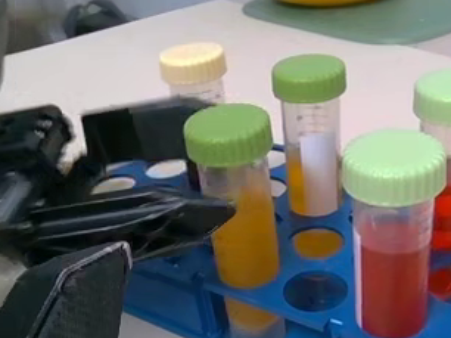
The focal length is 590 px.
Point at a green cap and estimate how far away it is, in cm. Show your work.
Location: (394, 167)
Edge pixels: (342, 169), (445, 169)
Apparent size = 445 - 342 = 103 px
Actual size ≈ 3.4 cm
Depth = focal length * actual size / apparent size = 590 * 3.4 / 103 = 19.5 cm
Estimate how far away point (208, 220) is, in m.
0.235
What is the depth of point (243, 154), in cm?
22.6
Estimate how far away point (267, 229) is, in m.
0.255
